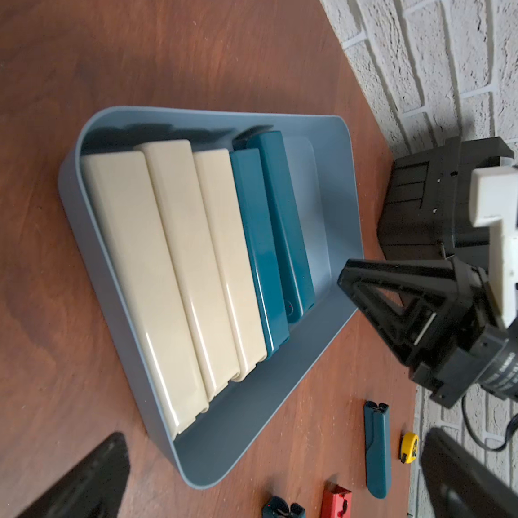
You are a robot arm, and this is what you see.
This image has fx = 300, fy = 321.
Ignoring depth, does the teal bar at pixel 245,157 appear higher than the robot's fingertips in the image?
Yes.
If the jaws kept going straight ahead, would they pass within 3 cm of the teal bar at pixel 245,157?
No.
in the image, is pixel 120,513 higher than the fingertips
No.
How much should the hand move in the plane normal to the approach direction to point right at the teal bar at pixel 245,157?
22 mm left, 59 mm up.
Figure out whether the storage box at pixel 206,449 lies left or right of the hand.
Left.
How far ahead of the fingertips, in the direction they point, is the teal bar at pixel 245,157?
143 mm.
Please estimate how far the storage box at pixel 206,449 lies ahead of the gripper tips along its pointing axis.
57 mm.
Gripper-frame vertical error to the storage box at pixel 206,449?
91 mm down.
